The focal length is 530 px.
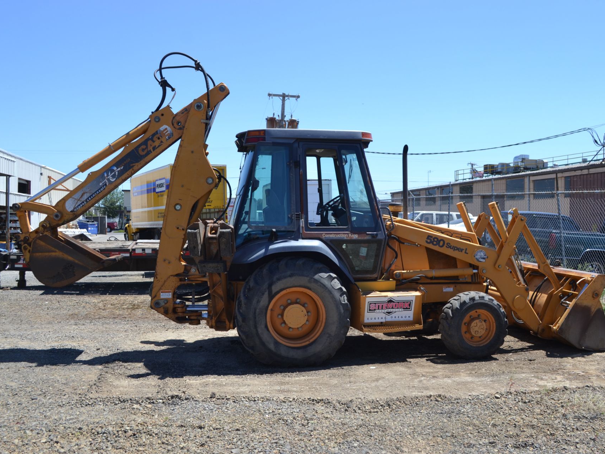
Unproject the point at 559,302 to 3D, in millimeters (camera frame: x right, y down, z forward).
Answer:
(3285, 961, 6719)

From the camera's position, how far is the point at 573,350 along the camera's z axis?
6514 millimetres

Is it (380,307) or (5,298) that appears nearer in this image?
(380,307)

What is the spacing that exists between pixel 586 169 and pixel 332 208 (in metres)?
21.7

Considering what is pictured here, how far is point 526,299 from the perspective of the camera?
655 cm

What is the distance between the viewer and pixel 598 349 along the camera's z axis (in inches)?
254

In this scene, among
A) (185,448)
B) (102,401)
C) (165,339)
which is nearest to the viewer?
(185,448)

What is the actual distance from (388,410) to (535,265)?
412 centimetres

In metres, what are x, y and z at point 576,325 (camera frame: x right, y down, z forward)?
(3.33, 1.20, 6.40)

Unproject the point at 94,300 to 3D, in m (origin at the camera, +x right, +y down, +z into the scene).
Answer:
(-4.22, 1.50, 10.91)

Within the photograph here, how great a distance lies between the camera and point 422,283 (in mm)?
6524

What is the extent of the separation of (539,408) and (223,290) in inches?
134

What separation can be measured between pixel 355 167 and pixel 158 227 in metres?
14.1

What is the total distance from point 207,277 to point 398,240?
2366 millimetres

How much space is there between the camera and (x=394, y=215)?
7093 millimetres

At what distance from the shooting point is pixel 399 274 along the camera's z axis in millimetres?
6407

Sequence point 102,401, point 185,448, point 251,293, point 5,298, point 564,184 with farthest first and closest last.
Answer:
1. point 564,184
2. point 5,298
3. point 251,293
4. point 102,401
5. point 185,448

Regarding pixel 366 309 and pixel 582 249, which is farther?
pixel 582 249

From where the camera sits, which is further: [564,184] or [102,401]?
[564,184]

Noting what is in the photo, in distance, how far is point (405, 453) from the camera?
374cm

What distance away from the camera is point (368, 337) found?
7.53m

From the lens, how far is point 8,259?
676 cm

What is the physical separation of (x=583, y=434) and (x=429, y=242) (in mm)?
2922
